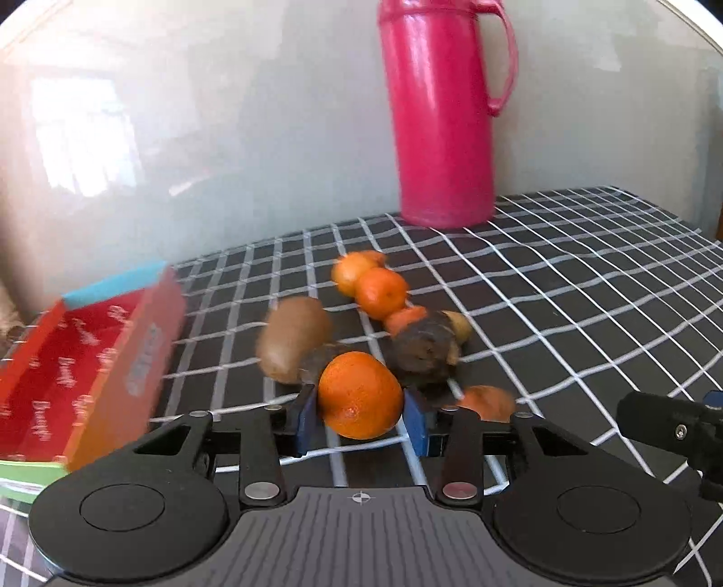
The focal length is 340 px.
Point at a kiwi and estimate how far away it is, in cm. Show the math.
Location: (299, 324)
Endpoints: (264, 373), (319, 301)
Apparent span = √((319 − 264)² + (373 − 301)²) = 91 px
Physical span ≈ 5.9 cm
Distance from the camera = focal length × physical span / apparent span = 340 × 5.9 / 91 = 22.0 cm
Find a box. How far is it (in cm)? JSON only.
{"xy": [81, 382], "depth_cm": 23.7}
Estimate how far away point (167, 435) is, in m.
0.078
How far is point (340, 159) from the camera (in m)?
0.437
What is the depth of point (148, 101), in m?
0.336
